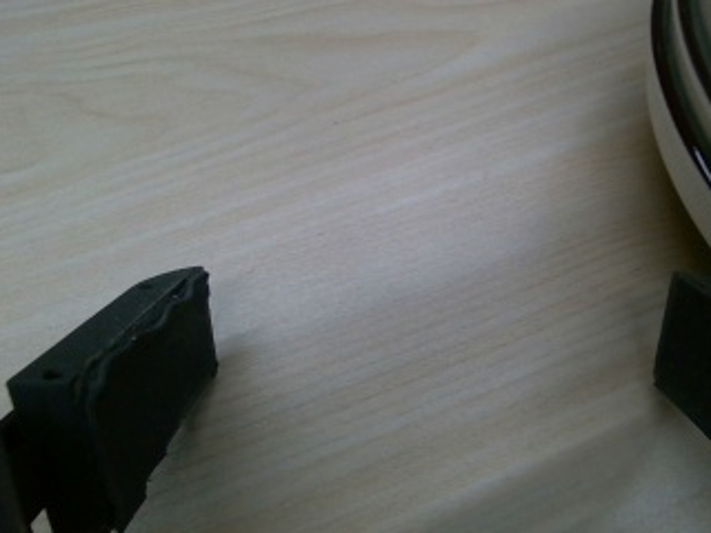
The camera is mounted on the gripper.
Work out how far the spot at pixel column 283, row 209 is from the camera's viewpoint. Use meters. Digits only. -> 0.122
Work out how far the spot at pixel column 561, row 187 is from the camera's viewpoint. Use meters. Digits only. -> 0.124
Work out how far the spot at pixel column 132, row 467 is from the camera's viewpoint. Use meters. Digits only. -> 0.068
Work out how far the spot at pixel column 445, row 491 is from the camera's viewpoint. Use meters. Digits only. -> 0.092
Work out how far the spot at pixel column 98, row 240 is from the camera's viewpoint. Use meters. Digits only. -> 0.119
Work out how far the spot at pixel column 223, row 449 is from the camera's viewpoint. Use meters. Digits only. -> 0.097
